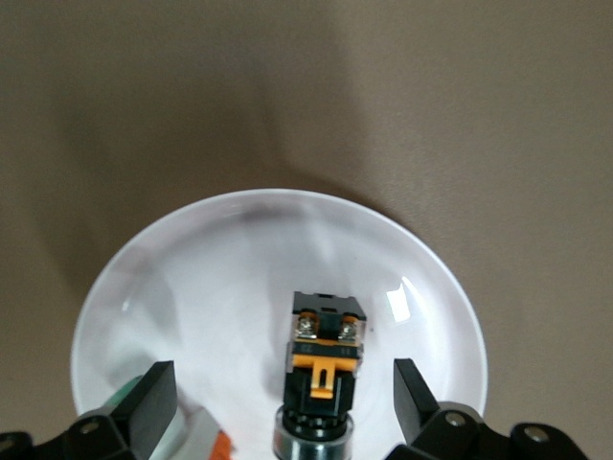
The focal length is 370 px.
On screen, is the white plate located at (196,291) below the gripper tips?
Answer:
No
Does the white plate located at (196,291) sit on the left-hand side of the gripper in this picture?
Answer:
Yes
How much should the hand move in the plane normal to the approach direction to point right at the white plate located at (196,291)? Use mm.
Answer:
left: 40, then up: 31
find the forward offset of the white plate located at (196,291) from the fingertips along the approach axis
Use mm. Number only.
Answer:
10
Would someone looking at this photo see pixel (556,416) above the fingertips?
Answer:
No
